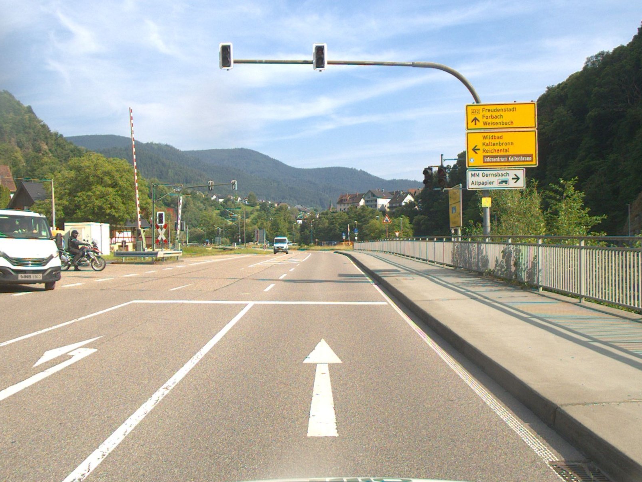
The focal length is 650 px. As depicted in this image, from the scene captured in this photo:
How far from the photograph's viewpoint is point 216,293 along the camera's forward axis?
59.5 ft

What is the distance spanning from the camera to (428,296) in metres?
14.5

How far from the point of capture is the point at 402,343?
9.59 meters

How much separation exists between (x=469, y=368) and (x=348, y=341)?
7.87ft

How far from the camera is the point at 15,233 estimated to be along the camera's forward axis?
19724mm

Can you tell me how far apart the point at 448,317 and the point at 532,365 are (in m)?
4.11

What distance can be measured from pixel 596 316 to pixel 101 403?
7.77m

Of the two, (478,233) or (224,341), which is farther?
(478,233)

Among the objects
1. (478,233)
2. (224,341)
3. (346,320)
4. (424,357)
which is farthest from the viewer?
(478,233)

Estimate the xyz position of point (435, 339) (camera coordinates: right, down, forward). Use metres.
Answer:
(1.76, 1.44, 9.97)

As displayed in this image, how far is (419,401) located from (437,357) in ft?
7.15

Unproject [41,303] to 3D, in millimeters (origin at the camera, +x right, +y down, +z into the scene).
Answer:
(-6613, 1410, 15424)

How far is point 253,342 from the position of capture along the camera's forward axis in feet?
31.6

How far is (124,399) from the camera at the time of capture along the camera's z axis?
628cm

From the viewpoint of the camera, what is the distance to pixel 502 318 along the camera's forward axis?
1067cm

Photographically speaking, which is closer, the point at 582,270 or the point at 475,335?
the point at 475,335

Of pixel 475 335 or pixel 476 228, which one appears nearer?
pixel 475 335

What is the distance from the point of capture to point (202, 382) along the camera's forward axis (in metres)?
6.98

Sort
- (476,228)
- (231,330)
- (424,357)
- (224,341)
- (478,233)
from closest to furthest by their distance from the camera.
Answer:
(424,357)
(224,341)
(231,330)
(476,228)
(478,233)

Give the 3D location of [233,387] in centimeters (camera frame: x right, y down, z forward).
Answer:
(-92, 147, 684)

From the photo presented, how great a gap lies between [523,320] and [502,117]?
37.2ft

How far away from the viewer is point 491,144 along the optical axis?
796 inches

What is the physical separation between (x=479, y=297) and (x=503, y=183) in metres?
7.26
